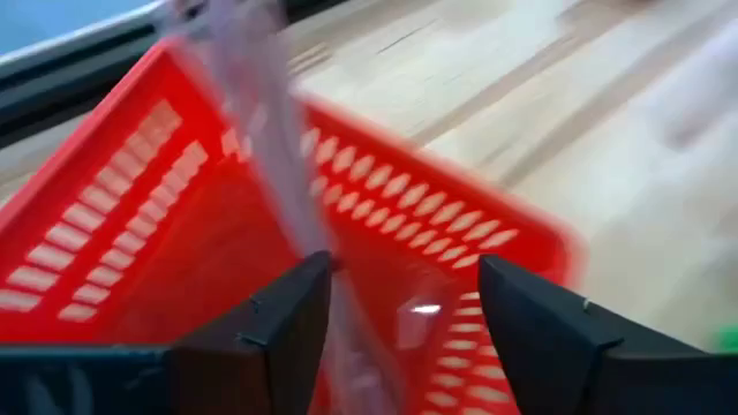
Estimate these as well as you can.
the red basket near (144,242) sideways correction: 3.7 in left
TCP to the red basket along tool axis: 1.2 in
